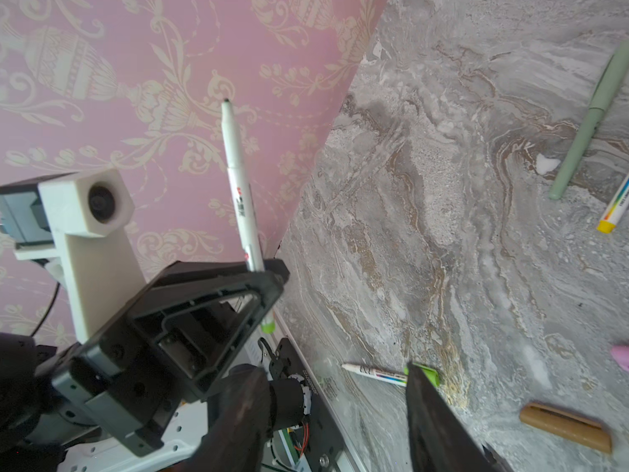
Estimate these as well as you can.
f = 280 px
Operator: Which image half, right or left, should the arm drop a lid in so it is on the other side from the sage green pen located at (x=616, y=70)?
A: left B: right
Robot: A: left
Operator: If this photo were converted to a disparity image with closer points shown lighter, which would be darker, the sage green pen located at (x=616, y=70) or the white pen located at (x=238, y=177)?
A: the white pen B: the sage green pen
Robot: B: the sage green pen
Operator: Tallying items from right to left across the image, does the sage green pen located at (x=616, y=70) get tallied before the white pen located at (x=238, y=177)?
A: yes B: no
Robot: A: yes
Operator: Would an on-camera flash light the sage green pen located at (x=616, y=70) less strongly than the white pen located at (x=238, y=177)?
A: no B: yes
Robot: B: yes
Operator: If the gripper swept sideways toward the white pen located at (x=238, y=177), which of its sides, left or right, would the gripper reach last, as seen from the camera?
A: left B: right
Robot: A: left
